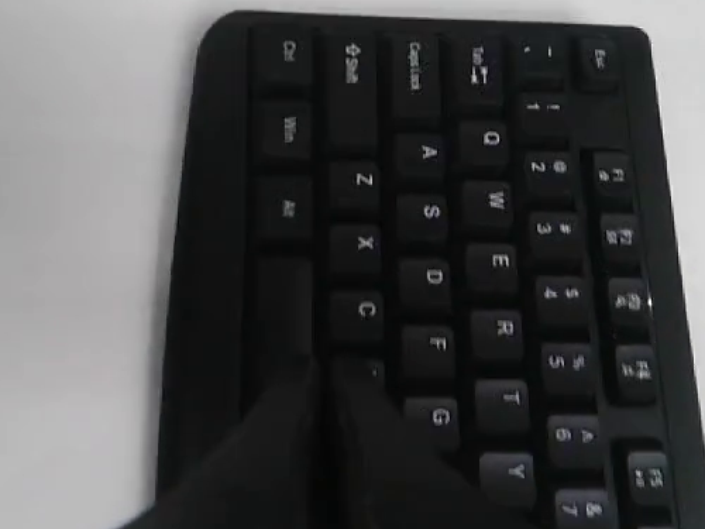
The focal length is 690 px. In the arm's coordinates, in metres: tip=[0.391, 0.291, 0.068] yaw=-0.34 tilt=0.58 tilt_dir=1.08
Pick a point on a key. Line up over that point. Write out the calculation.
Key: pixel (505, 473)
Where the gripper would land: (285, 424)
Gap right in the picture ~ 0.055 m
Gap up in the picture ~ -0.010 m
Picture right, in the arm's axes = (cos(yaw), sin(yaw)) = (cos(-0.34), sin(-0.34)) = (0.943, -0.333)
Picture up, in the arm's axes = (-sin(yaw), cos(yaw)) = (0.333, 0.943)
Move = gap right * picture right + gap up * picture up = 0.055 * (0.943, -0.333) + (-0.010) * (0.333, 0.943) = (0.049, -0.028) m
Goal = tip + move = (0.391, 0.291) + (0.049, -0.028) = (0.440, 0.263) m
Length of the move = sqrt(0.049**2 + (-0.028)**2) = 0.056 m
Lined up before the move (within 0.02 m)? 0.056 >= 0.02, so no
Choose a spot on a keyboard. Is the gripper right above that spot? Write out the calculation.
Keyboard: pixel (446, 189)
Where the gripper would land: (285, 424)
Gap right in the picture ~ 0.043 m
Gap up in the picture ~ 0.067 m
Picture right, in the arm's axes = (cos(yaw), sin(yaw)) = (cos(-0.34), sin(-0.34)) = (0.943, -0.333)
Picture up, in the arm's axes = (-sin(yaw), cos(yaw)) = (0.333, 0.943)
Move = gap right * picture right + gap up * picture up = 0.043 * (0.943, -0.333) + 0.067 * (0.333, 0.943) = (0.063, 0.049) m
Goal = tip + move = (0.391, 0.291) + (0.063, 0.049) = (0.454, 0.340) m
Length of the move = sqrt(0.063**2 + 0.049**2) = 0.080 m
Lined up (within 0.02 m)? 0.080 >= 0.02, so no
